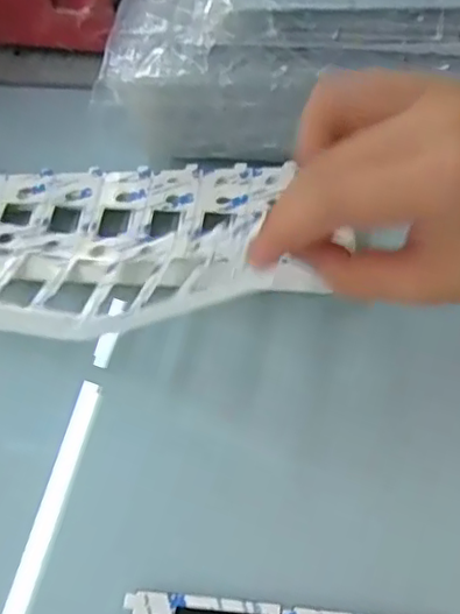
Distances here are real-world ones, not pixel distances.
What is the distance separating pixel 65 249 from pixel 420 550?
0.24 meters

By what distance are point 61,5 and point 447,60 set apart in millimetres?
272

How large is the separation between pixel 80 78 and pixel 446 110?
33.0cm

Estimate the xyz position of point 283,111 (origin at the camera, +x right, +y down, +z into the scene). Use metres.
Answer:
(0.030, -0.105, 0.384)

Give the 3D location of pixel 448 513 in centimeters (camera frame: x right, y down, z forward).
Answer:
(10.3, 9.7, 30.4)

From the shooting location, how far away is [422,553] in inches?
11.74

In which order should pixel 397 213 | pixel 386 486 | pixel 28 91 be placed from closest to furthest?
pixel 397 213 → pixel 386 486 → pixel 28 91

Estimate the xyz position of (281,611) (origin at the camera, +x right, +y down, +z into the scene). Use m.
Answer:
(0.020, 0.121, 0.256)

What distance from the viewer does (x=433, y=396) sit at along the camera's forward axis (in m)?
0.33

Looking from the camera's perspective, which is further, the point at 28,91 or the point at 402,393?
the point at 28,91

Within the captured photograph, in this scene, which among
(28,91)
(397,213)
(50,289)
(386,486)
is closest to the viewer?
(397,213)

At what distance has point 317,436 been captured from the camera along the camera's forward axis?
1.115 feet

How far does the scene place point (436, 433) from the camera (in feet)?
1.05

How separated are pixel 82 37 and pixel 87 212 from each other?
0.17m

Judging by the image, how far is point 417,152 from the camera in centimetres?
22.8

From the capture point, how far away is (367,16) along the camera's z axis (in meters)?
0.36

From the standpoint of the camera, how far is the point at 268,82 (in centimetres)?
37.5

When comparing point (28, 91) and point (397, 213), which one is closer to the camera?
point (397, 213)

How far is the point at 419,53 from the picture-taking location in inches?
14.21

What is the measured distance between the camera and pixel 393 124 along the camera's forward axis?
239 millimetres

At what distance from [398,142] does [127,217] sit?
0.20m

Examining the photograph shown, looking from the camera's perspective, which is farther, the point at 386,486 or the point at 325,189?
the point at 386,486

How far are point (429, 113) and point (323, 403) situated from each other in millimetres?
158
